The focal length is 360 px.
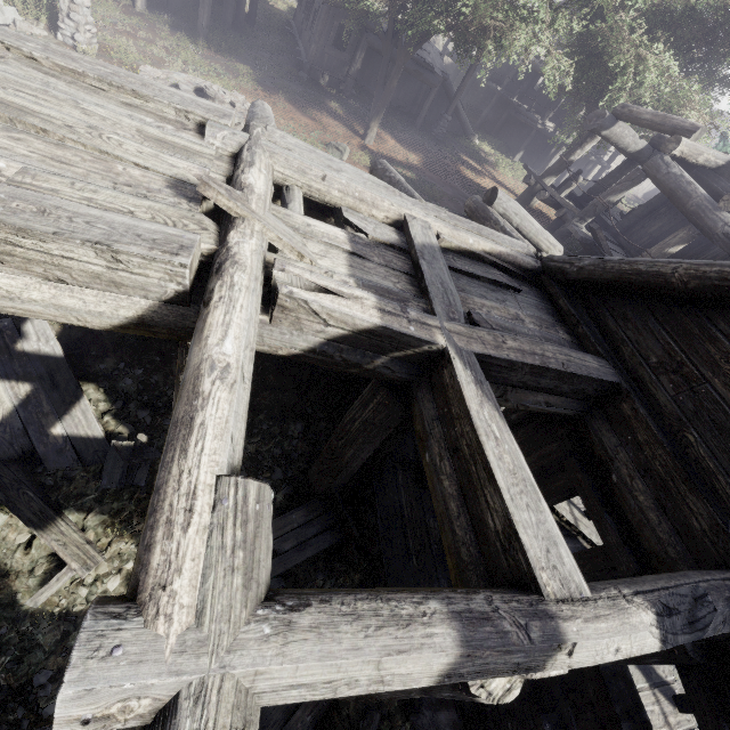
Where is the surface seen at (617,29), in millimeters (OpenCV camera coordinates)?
(7955, -10576, 11492)

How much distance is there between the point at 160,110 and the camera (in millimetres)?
3797

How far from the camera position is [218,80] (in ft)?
44.9

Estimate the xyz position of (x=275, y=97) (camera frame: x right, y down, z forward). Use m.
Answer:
(-3.72, -11.11, 15.16)

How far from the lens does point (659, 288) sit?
4047mm

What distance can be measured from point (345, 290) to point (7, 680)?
5751mm

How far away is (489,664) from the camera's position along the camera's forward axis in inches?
68.6

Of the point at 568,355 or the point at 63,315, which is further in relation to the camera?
the point at 568,355

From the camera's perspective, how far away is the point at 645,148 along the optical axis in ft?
38.2

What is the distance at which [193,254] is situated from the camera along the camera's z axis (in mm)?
2572

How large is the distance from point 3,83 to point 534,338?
18.0 ft

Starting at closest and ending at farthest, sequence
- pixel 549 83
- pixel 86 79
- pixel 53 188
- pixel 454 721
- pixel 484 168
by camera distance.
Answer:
pixel 53 188 → pixel 86 79 → pixel 454 721 → pixel 549 83 → pixel 484 168

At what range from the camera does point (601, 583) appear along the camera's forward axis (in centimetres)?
239

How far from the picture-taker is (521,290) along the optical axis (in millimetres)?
5090

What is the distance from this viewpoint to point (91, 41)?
11.2 metres

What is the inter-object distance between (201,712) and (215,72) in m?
18.6

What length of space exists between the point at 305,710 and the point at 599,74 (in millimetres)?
20241

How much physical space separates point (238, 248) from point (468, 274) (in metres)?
3.04

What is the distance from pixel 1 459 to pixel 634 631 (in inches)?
272

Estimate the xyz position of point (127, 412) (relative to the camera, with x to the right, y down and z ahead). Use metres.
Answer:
(-3.69, 0.73, 5.66)

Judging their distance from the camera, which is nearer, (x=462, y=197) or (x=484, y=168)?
(x=462, y=197)

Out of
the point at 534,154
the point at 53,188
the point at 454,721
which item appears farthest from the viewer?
the point at 534,154

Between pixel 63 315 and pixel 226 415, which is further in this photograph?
pixel 63 315
